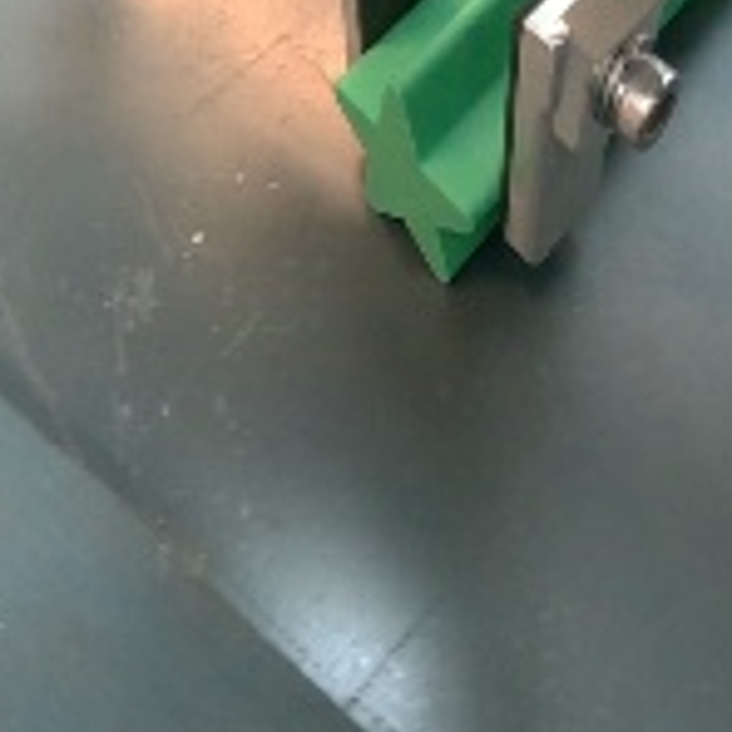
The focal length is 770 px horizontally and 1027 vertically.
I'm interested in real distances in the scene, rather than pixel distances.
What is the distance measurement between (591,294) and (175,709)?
89 mm

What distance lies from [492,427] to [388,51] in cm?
5.5

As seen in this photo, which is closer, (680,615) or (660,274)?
(680,615)

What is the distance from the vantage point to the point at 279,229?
156 millimetres

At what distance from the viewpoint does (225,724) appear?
4.21 inches

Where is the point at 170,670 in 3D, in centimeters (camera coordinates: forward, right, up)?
(11.0, -2.6, -3.1)

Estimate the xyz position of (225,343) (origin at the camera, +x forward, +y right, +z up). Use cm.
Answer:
(14.8, -2.6, 0.3)

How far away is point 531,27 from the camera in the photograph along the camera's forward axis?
10.1 centimetres

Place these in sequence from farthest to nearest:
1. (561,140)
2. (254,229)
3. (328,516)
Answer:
1. (254,229)
2. (328,516)
3. (561,140)

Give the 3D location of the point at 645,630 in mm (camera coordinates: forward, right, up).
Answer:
(122, 45, -32)

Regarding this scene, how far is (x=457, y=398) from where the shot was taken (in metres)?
0.14

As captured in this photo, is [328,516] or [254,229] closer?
[328,516]

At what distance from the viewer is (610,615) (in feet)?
0.41

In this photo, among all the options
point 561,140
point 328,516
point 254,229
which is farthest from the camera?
point 254,229

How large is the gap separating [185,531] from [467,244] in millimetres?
63

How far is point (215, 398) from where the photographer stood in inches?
5.69

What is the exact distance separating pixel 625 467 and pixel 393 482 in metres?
0.04

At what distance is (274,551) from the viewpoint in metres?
0.13

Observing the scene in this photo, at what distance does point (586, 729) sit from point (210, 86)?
0.12 m

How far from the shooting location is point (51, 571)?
11.5cm

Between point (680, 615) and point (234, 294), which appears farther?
point (234, 294)

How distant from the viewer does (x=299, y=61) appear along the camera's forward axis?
0.17 meters

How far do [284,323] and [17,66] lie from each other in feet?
0.28
